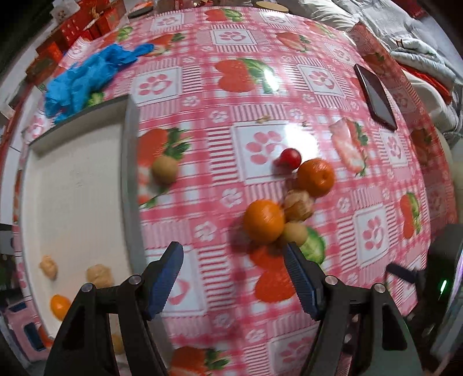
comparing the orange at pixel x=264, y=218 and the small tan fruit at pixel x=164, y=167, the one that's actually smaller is the small tan fruit.
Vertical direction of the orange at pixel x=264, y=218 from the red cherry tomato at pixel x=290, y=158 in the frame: down
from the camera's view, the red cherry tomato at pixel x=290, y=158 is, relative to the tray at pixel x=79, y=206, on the right.
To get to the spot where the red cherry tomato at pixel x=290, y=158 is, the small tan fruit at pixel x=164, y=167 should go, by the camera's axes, 11.8 cm to the right, 1.1 cm up and 1.4 cm forward.
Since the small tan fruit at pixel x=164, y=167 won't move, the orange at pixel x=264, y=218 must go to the left in the image to meet it.
